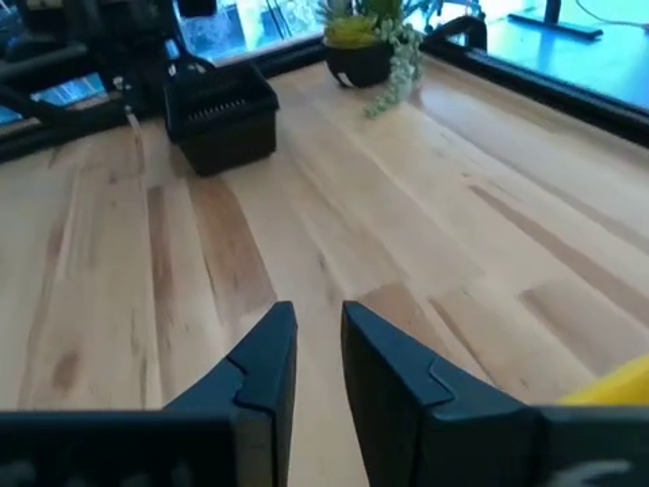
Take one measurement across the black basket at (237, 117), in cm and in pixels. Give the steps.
True size ~ 10.9 cm
Edge pixels: (169, 136), (277, 100)
Apparent size = sqrt((277 - 169)**2 + (136 - 100)**2) = 114 px
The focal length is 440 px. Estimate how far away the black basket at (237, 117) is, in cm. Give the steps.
Depth = focal length * true size / apparent size = 440 * 10.9 / 114 = 42.1 cm
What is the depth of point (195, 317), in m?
0.306
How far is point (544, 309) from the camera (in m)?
0.254
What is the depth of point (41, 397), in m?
0.279
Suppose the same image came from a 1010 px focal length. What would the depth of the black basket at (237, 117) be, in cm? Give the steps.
Depth = focal length * true size / apparent size = 1010 * 10.9 / 114 = 96.6 cm
